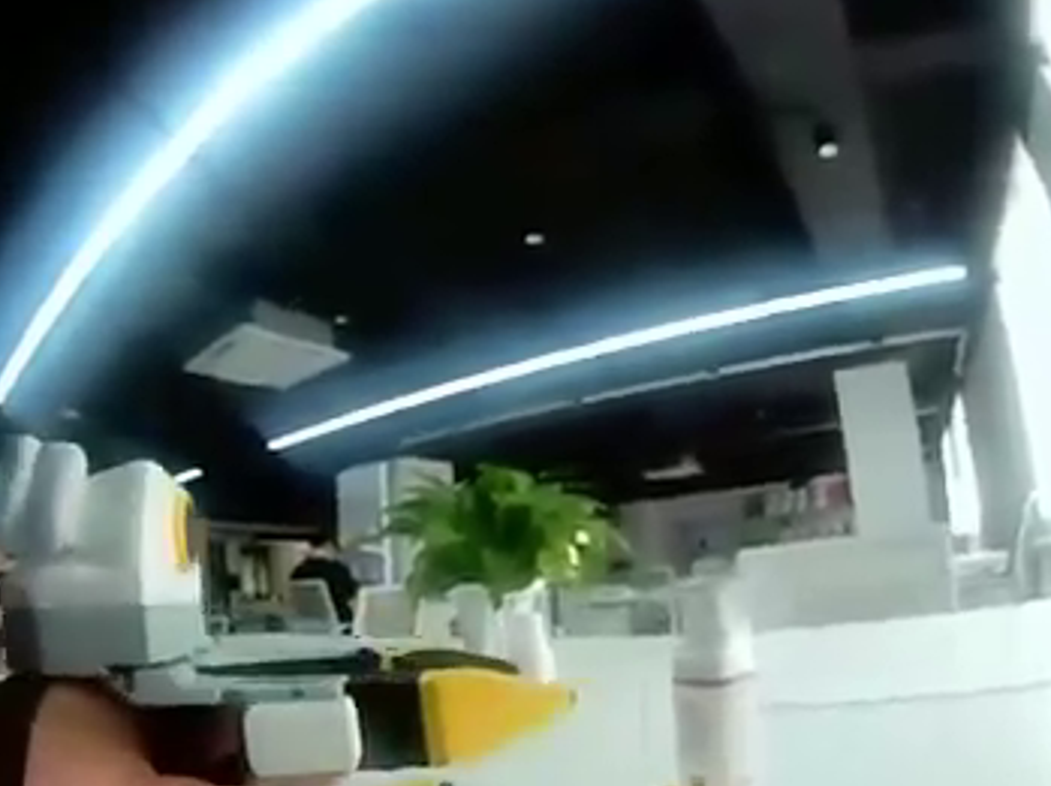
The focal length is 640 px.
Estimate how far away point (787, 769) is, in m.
0.339
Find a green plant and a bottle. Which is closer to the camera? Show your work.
Green plant: at (504, 528), depth ≈ 93.7 cm
Bottle: at (718, 715), depth ≈ 24.3 cm
Compare the depths: 24.3 < 93.7
Closer: bottle
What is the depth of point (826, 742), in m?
0.381
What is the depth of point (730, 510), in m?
5.344
